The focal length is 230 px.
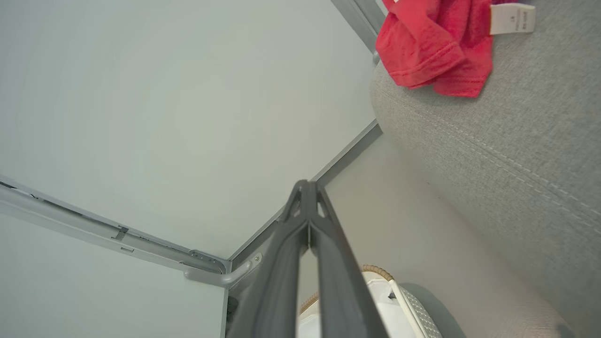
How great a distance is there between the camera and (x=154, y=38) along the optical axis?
1.695 feet

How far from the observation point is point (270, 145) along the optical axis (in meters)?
0.717

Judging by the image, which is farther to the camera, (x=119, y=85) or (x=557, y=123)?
(x=119, y=85)

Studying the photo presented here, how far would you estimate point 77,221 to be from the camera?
0.700 m

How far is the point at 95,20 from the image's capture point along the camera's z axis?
473 mm

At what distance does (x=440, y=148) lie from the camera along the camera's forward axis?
25.4 cm

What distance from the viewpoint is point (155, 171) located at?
71.3cm

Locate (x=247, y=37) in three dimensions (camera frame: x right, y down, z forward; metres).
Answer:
(-0.132, -0.361, 0.548)

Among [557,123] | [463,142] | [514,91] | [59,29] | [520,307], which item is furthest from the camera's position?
[59,29]

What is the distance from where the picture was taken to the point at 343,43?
0.581 m

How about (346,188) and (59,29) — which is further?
(346,188)

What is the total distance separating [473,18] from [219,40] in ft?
1.774

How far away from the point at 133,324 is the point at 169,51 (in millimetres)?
740

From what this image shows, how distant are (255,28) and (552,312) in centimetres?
77.9

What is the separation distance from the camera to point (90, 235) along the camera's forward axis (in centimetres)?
69.6

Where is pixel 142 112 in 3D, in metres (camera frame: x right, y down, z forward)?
(-0.430, -0.201, 0.608)

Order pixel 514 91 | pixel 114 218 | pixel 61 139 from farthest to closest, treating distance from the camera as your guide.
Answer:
pixel 114 218 > pixel 61 139 > pixel 514 91

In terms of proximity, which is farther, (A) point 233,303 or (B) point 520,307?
(A) point 233,303

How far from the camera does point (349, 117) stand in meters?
0.696

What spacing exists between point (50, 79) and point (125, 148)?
224 millimetres

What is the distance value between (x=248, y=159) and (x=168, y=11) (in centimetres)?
40.7

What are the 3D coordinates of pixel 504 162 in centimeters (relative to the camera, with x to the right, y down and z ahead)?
(16.4, -1.9, 18.0)

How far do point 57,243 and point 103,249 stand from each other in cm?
11.4
